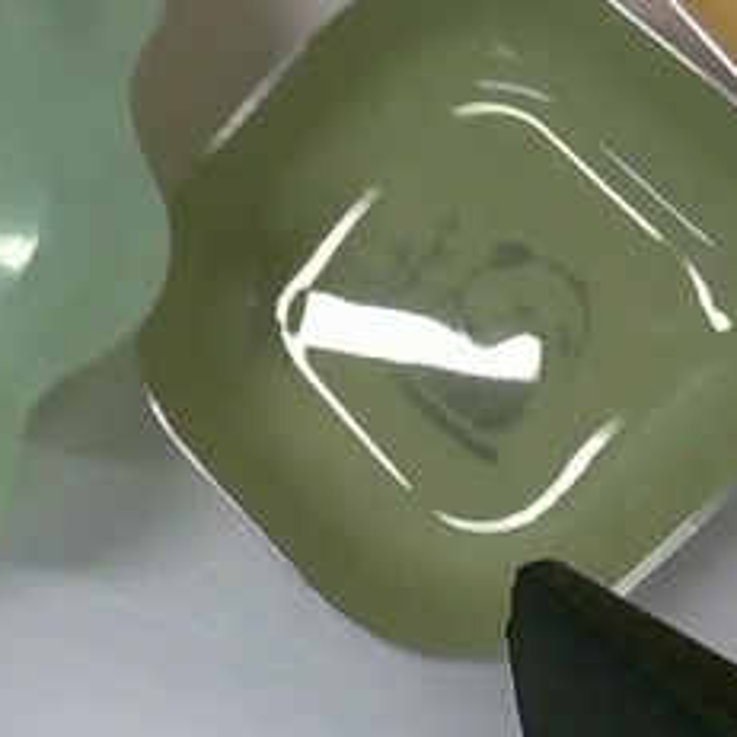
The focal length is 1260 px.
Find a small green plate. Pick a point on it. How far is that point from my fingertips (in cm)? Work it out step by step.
Where the fingertips would meet: at (145, 586), depth ~ 14.9 cm
Small green plate: at (508, 288), depth ~ 31.3 cm
Forward = object depth - fingertip depth = 31.3 - 14.9 = 16.4 cm
Right of the fingertips ~ 8.4 cm
Down from the fingertips ~ -5.3 cm
Distance = sqrt(forward**2 + right**2 + down**2) = sqrt(16.4**2 + 8.4**2 + (-5.3)**2) = 19.2 cm
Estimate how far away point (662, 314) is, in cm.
29.8
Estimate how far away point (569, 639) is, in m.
0.124
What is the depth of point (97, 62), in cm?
31.4
